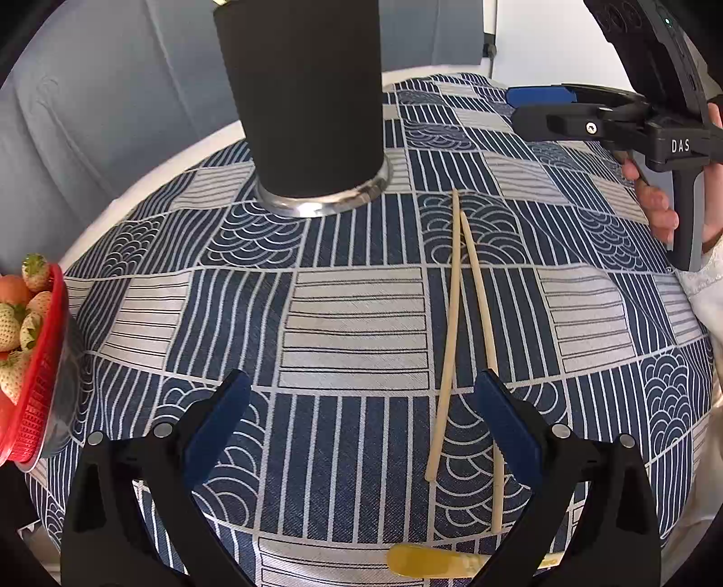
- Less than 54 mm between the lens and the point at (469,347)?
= Nope.
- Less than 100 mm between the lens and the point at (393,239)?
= Nope.
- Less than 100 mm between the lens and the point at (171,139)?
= Nope.
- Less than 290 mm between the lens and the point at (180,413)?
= Yep.
